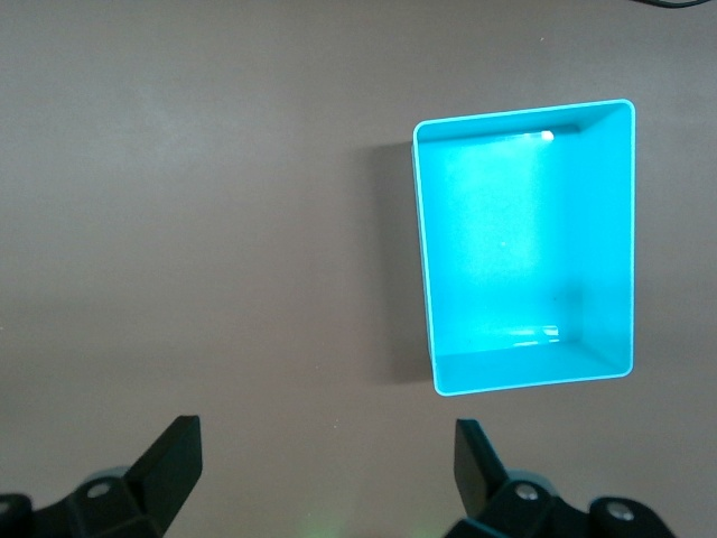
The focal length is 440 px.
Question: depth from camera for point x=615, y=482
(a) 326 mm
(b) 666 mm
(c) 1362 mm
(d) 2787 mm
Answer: b

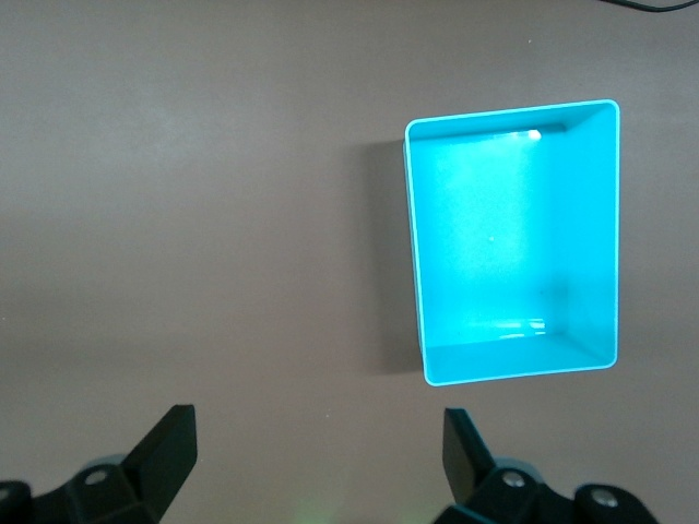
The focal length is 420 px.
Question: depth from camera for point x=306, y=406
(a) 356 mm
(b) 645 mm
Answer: b

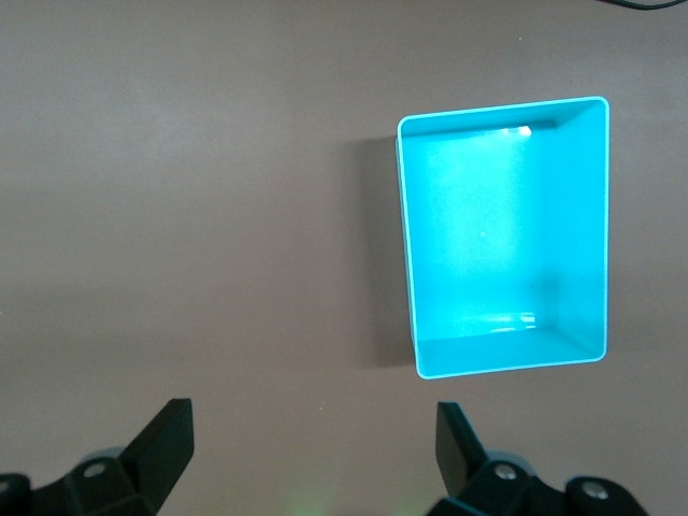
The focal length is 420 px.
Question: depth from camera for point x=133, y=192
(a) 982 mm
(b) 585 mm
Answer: b

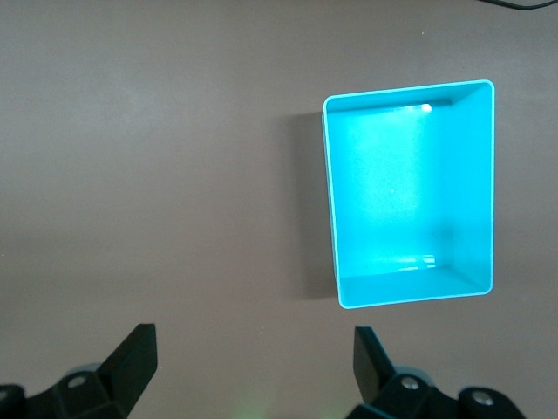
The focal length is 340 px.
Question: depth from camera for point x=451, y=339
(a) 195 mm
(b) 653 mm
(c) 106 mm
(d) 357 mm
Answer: b

